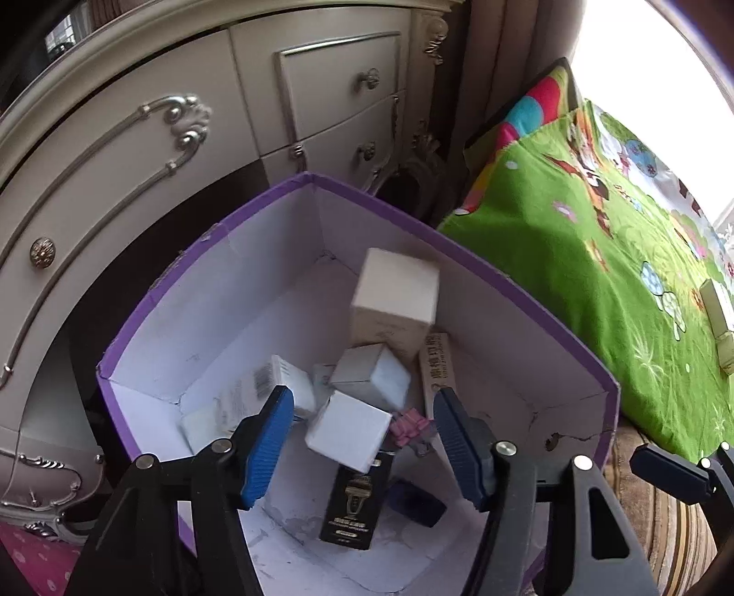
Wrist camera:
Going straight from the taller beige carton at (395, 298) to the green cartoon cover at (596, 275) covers 15 cm.
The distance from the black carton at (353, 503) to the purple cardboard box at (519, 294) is 19 cm.
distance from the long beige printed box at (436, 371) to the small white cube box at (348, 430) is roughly 10 cm
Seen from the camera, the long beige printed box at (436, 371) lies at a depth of 24 cm.
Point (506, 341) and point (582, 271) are 8 cm apart.
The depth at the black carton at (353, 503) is 17 cm.
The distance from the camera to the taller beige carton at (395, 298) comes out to 18 cm.
